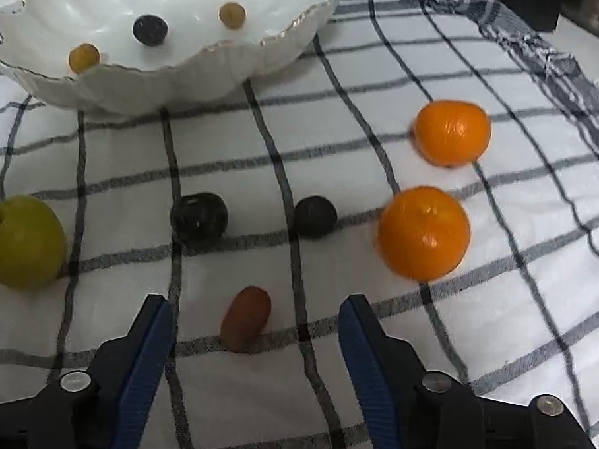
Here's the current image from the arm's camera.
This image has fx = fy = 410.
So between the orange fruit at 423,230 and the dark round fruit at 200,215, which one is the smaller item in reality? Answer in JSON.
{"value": "dark round fruit"}

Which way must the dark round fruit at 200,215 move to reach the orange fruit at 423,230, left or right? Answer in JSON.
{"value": "right"}

